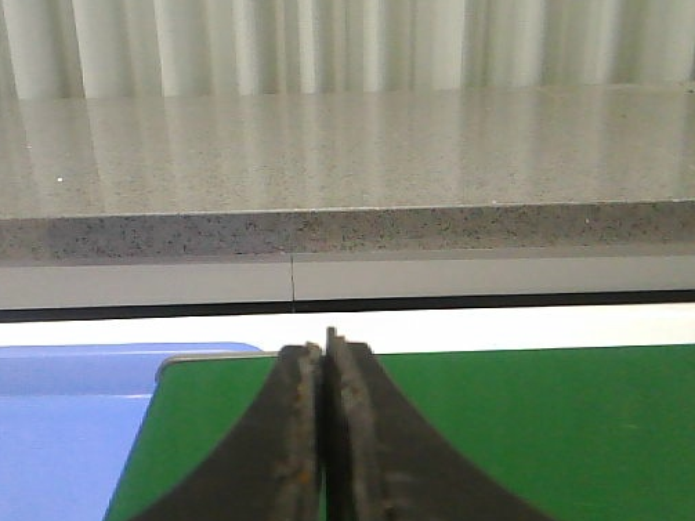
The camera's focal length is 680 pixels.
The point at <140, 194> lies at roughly 600 millimeters from the camera.
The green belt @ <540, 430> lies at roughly 334 millimeters from the camera.
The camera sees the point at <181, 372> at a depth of 381 millimeters.
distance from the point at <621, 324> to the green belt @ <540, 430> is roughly 258 millimeters
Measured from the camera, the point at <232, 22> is 1016 millimeters away.
